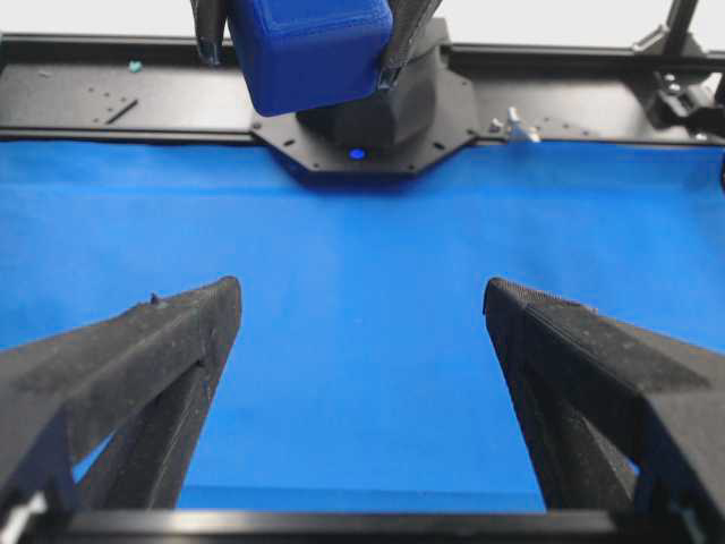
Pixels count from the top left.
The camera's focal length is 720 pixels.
the surface at (398, 291) vs the surface at (382, 462) nearer: the surface at (382, 462)
the surface at (622, 427) distance from viewpoint: 92 millimeters
the surface at (525, 476) / the surface at (622, 427) distance: 355 millimeters
